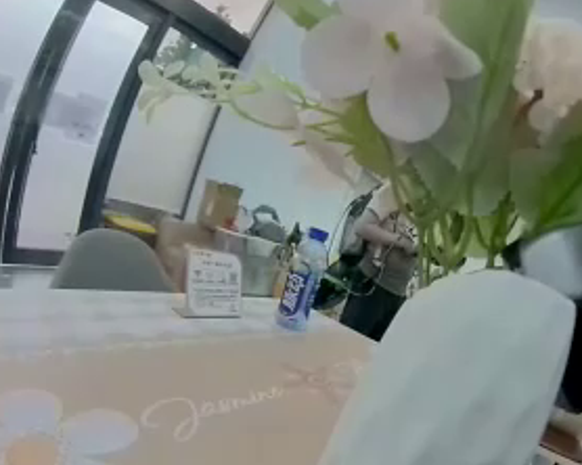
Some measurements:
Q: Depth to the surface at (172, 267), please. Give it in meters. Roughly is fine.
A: The distance from the camera to the surface at (172, 267) is 3.04 meters.
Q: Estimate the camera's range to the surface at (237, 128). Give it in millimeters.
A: In this image, the depth of the surface at (237, 128) is roughly 3865 millimeters.
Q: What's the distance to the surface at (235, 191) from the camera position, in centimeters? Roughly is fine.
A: The surface at (235, 191) is at a depth of 344 centimeters.
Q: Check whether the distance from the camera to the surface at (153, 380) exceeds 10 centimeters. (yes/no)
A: Yes.
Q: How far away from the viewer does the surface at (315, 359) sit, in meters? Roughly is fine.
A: The surface at (315, 359) sits 0.51 meters from the camera.
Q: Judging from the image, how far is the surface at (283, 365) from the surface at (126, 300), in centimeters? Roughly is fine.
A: The distance separating the surface at (283, 365) and the surface at (126, 300) is roughly 30 centimeters.
